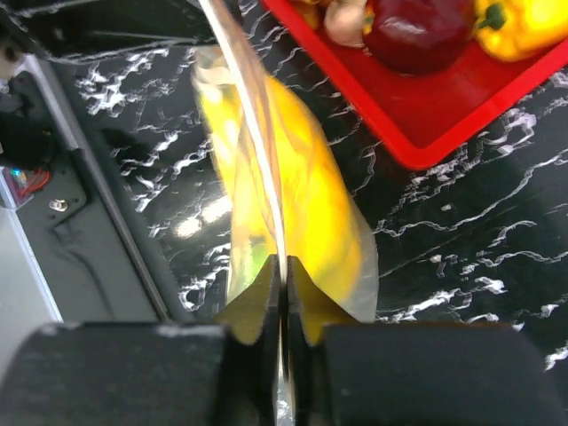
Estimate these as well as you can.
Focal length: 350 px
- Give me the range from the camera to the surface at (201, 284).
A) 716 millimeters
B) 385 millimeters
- B)
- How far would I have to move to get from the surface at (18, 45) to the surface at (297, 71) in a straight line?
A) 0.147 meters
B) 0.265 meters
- B)
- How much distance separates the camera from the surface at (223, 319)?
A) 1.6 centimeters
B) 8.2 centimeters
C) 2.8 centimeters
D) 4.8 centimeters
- B)
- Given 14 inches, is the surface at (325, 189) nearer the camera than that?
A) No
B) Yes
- B)
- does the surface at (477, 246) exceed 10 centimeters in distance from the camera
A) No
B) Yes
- B)
